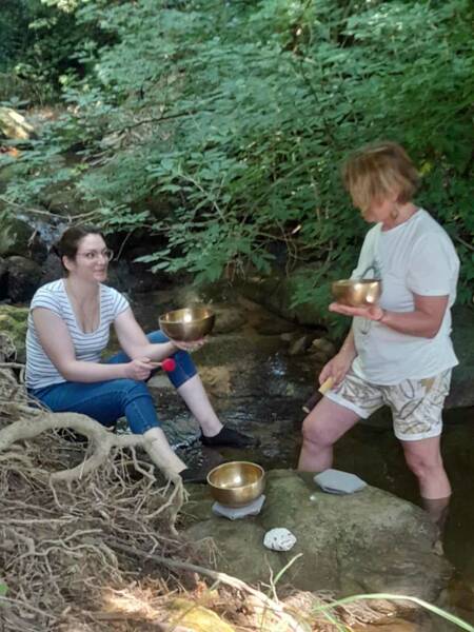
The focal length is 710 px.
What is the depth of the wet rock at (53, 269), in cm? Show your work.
Edges: (50, 253), (50, 281)
Physical size ≈ 30.9 cm
Apparent size = 281 − 253 = 28 px
Depth = focal length × physical size ÷ apparent size = 710 × 30.9 ÷ 28 = 783.5 cm
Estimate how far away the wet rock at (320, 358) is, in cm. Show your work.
Edges: (312, 353), (326, 363)
Physical size ≈ 11.8 cm
Apparent size = √((326 − 312)² + (363 − 353)²) = 17 px
Depth = focal length × physical size ÷ apparent size = 710 × 11.8 ÷ 17 = 492.8 cm
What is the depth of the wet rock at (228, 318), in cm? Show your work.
Edges: (214, 319), (244, 319)
Physical size ≈ 23.1 cm
Apparent size = 244 − 214 = 30 px
Depth = focal length × physical size ÷ apparent size = 710 × 23.1 ÷ 30 = 546.7 cm
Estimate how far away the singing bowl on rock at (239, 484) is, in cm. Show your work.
Edges: (207, 482), (265, 482)
Physical size ≈ 22.0 cm
Apparent size = 265 − 207 = 58 px
Depth = focal length × physical size ÷ apparent size = 710 × 22.0 ÷ 58 = 269.3 cm
